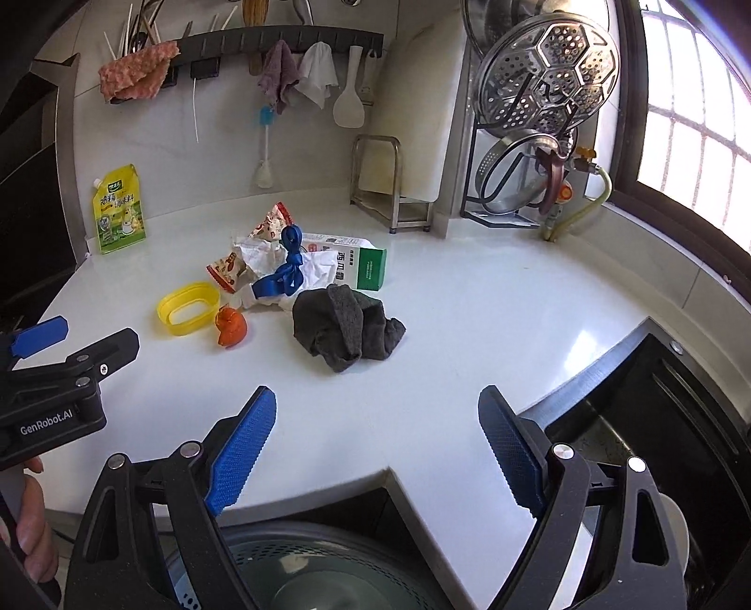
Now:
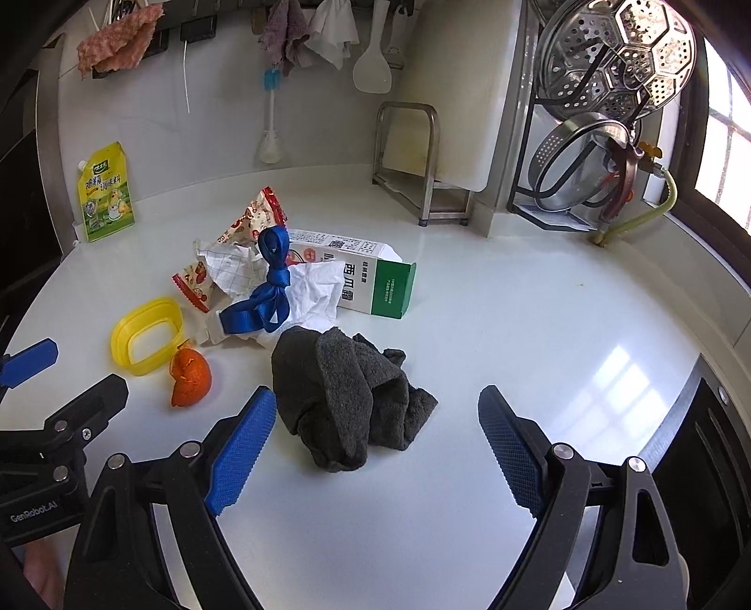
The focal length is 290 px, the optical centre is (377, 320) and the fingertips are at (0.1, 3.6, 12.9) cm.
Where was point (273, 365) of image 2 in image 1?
[294, 313]
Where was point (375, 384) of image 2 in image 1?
[364, 307]
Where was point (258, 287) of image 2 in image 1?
[280, 267]
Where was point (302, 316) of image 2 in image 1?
[310, 286]
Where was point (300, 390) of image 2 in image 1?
[316, 320]
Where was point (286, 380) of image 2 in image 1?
[303, 320]
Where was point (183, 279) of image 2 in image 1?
[214, 269]
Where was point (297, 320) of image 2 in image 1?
[306, 288]
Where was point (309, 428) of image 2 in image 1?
[322, 340]
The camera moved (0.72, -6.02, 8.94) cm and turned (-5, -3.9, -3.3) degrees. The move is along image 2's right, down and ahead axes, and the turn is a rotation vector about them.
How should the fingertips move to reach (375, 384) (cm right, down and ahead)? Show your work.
Same point in image 1: (364, 307)
Lens distortion: small
Corrected for the turn = (364, 307) rotated by (5, 3.9, 3.3) degrees = (385, 281)
Parallax in y = 281 - 384 = -103 px
Pixels from centre = 281 - 320 = -39 px
Depth = (focal length * move down - pixels from centre * move ahead) / parallax = (290 * (-6.02) - (-39) * 8.94) / (-103) = (-1745.8 - (-348.66)) / (-103) = -1397.14 / (-103) = 13.6 cm
Right of the camera = (x - centre x) * depth / focal length = (375 - 377) * 13.6 / 290 = -0.1 cm
Down from the camera = (y - centre y) * depth / focal length = (384 - 320) * 13.6 / 290 = 3.0 cm
Offset = (right, down, depth) - fingertips = (-0.1, 3.0, 13.6) - (0.1, 3.6, 12.9) = (-0.2, -0.6, 0.7) cm
Would the fingertips close on that exact spot? maybe
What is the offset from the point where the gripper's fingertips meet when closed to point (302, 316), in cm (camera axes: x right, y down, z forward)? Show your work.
Same point in image 1: (310, 286)
Lens distortion: small
Corrected for the turn = (310, 286) rotated by (5, 3.9, 3.3) degrees = (332, 257)
Parallax in y = 257 - 316 = -59 px
Pixels from centre = 257 - 320 = -63 px
Depth = (focal length * move down - pixels from centre * move ahead) / parallax = (290 * (-6.02) - (-63) * 8.94) / (-59) = (-1745.8 - (-563.22)) / (-59) = -1182.58 / (-59) = 20.0 cm
Right of the camera = (x - centre x) * depth / focal length = (302 - 377) * 20.0 / 290 = -5.2 cm
Down from the camera = (y - centre y) * depth / focal length = (316 - 320) * 20.0 / 290 = -0.3 cm
Offset = (right, down, depth) - fingertips = (-5.2, -0.3, 20.0) - (0.1, 3.6, 12.9) = (-5.3, -3.9, 7.1) cm
Would the fingertips close on that exact spot? no
